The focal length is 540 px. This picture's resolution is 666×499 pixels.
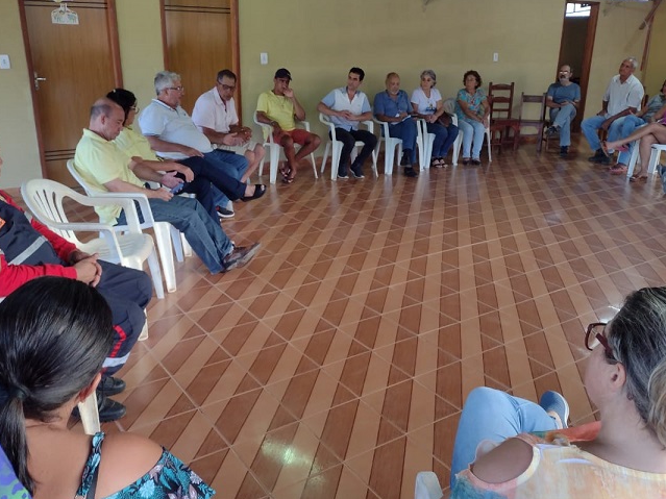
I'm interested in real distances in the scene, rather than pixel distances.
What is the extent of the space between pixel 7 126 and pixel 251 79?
103 inches

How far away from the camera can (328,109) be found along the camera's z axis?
20.2 feet

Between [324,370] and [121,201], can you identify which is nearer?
[324,370]

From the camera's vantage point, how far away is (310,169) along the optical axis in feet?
22.0

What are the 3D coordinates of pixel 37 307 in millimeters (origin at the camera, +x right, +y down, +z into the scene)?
(-502, 99, 914)

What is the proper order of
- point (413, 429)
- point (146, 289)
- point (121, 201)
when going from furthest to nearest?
point (121, 201)
point (146, 289)
point (413, 429)

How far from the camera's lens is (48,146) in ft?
18.3

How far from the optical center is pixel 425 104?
6.74m

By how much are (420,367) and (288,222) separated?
233 centimetres

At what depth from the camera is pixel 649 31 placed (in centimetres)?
985

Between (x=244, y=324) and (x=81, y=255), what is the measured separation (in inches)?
35.0

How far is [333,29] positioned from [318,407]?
570 centimetres

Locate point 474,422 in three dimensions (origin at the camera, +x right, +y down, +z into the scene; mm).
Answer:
(329, 402, 1268)

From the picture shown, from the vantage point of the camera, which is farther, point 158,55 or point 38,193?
point 158,55

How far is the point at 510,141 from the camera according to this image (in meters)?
8.54

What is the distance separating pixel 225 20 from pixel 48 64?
6.38 ft

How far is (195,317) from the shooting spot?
289 centimetres

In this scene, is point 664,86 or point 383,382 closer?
point 383,382

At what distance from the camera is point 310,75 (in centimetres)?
675

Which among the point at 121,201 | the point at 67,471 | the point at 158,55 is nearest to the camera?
the point at 67,471

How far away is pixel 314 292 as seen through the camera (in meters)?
3.20

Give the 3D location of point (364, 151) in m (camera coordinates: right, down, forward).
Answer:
(0.36, -1.14, 6.29)

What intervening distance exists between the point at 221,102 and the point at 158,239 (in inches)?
76.4
